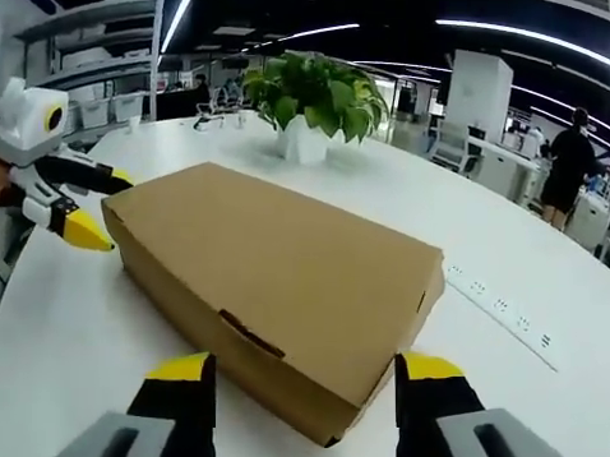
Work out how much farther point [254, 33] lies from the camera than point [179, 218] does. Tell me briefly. Estimated 480.8cm.
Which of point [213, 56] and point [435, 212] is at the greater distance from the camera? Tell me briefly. Point [213, 56], it's more distant.
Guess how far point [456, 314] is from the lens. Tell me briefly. About 25.5cm from the camera.
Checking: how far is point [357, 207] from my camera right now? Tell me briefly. Maybe 47.6cm.
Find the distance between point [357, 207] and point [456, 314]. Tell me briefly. ~26.8cm
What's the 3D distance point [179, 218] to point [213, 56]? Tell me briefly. Roughly 707.5cm.
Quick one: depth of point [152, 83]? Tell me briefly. About 165.7cm from the camera.
